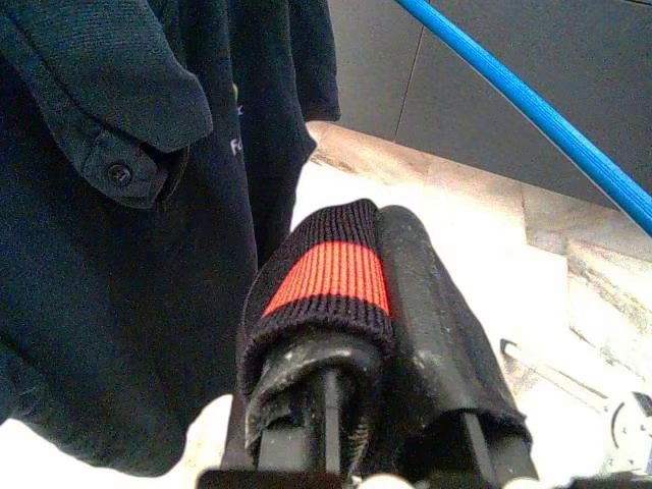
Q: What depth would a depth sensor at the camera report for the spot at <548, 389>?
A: 0.776 metres
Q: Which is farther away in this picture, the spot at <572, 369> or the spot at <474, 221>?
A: The spot at <474, 221>
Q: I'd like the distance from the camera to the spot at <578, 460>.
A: 0.705 metres
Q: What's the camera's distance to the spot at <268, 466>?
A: 0.061 metres
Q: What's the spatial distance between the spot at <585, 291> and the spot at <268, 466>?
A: 1.026 metres
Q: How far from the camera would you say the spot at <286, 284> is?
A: 0.063 metres
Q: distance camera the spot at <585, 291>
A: 0.901 metres
